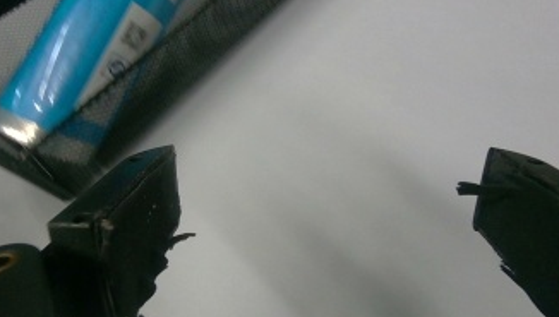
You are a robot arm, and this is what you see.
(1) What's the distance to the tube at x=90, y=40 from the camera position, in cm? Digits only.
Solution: 21.7
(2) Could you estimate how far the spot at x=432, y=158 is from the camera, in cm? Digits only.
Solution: 22.1
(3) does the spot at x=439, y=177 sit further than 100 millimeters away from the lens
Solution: yes
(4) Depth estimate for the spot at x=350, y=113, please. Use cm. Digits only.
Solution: 24.9
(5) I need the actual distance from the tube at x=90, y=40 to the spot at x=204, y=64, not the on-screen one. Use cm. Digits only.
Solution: 8.1
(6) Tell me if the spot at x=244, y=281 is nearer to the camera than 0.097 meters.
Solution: no
